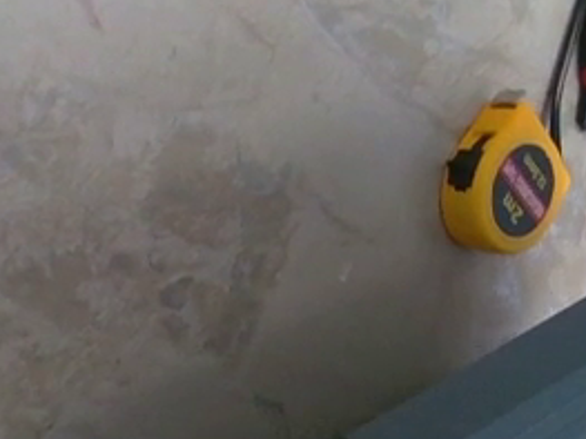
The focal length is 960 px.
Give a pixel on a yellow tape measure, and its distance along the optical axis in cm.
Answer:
(502, 177), 44.0 cm

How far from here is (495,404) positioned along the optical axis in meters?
0.18

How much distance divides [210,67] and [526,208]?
0.550 feet

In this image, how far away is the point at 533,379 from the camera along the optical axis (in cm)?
18.3

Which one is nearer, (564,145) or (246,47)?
(246,47)

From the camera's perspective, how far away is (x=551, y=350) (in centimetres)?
19.2

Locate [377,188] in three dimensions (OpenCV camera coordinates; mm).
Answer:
(32, -12, 422)

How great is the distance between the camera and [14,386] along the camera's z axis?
321 millimetres

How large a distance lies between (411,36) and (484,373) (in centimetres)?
25.7

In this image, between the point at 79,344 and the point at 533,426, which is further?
the point at 79,344

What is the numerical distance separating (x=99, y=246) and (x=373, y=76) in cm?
13.9

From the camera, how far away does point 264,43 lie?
372 millimetres

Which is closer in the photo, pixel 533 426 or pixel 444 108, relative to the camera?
pixel 533 426

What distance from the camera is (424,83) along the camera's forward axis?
0.43 meters

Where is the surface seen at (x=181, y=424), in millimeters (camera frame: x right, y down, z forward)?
(-43, 80, 372)

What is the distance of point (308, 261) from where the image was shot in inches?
15.88

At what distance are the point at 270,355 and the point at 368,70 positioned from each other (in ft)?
0.40

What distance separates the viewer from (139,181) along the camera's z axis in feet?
1.13
